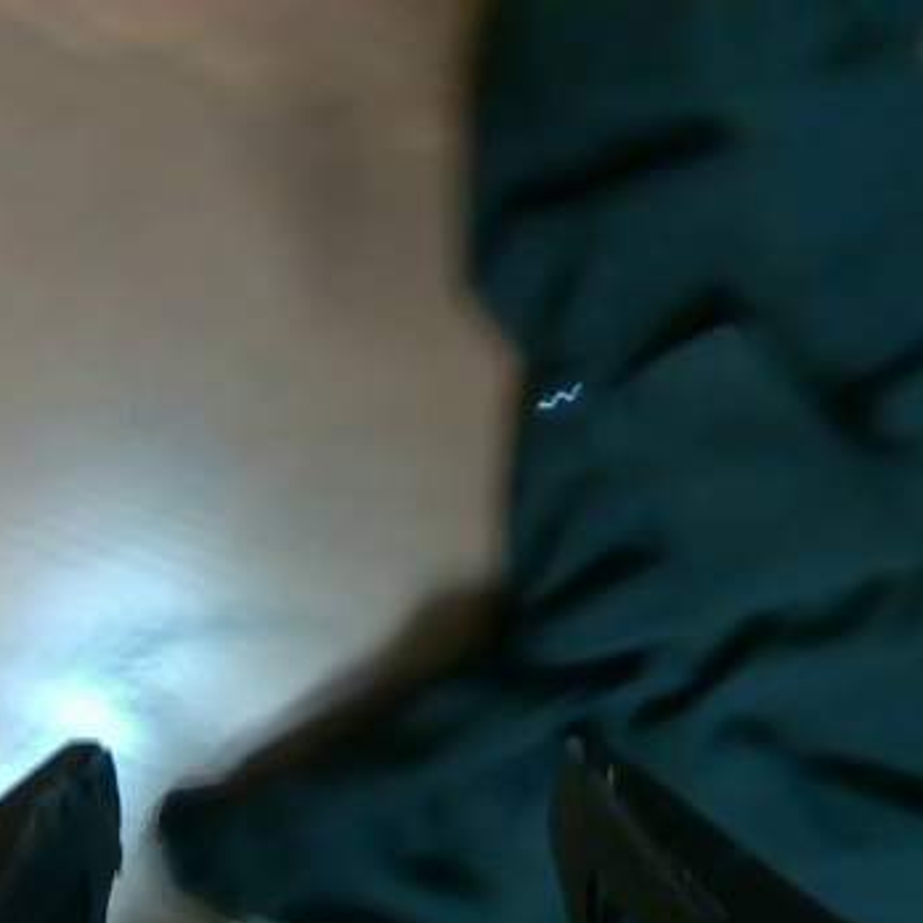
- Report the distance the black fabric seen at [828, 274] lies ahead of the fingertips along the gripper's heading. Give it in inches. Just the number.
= 10.5
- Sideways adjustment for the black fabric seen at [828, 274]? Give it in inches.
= 7.6 right
